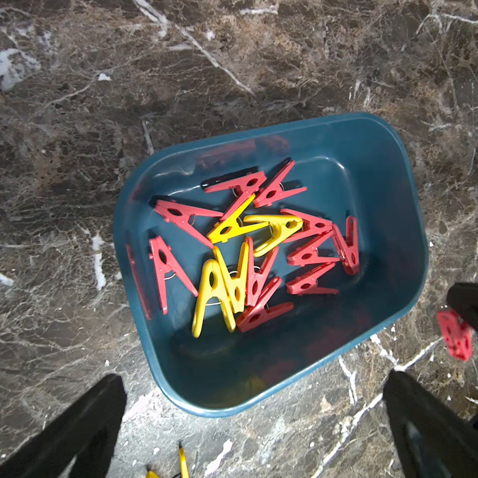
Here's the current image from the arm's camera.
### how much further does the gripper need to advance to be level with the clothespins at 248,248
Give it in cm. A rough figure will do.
14 centimeters

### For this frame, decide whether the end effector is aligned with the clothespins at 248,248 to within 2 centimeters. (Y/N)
N

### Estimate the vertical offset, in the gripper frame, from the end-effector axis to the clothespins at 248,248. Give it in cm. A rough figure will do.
down 3 centimeters

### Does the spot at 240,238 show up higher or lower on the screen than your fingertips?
higher

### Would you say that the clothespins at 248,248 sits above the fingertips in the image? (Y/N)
Y

